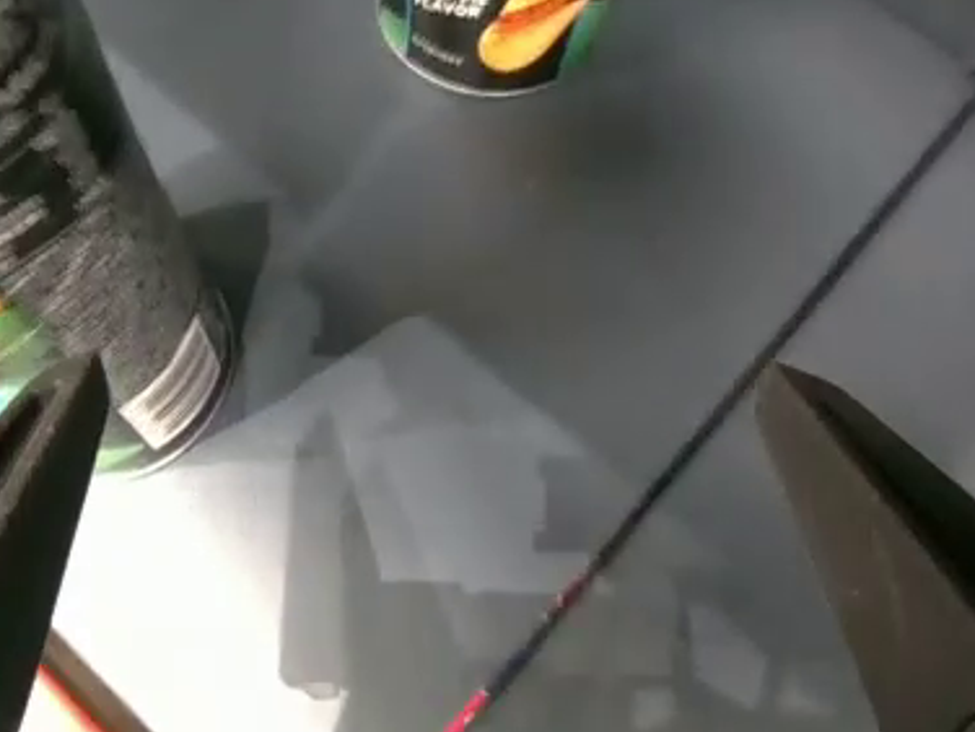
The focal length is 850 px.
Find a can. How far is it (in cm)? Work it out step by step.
Location: (493, 6)
Opposite edges: (379, 19), (602, 19)
Apparent size = 602 − 379 = 223 px
Physical size ≈ 6.6 cm
Depth = focal length × physical size / apparent size = 850 × 6.6 / 223 = 25.2 cm
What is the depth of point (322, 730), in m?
0.190
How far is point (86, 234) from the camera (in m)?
0.121
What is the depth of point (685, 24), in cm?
25.9
